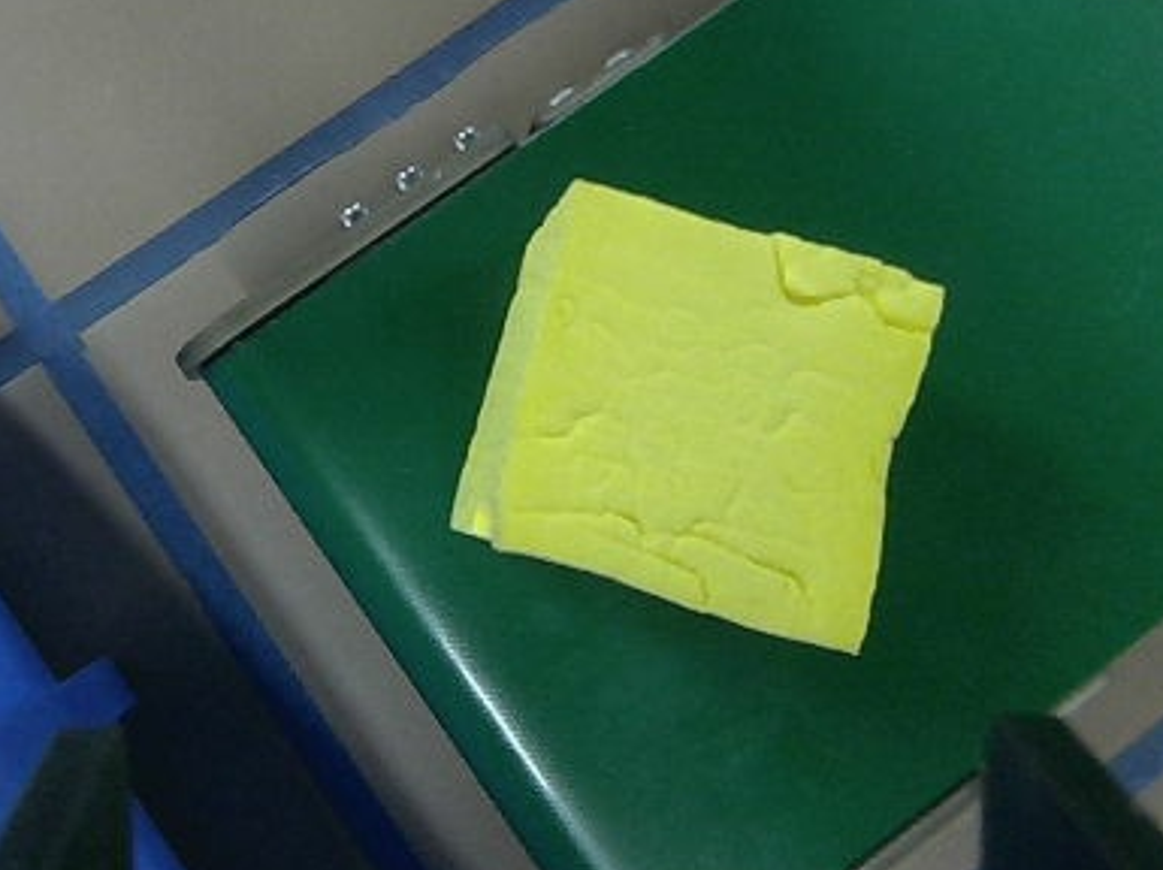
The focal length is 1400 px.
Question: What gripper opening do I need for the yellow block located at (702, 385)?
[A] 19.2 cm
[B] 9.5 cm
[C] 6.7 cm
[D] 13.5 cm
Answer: C

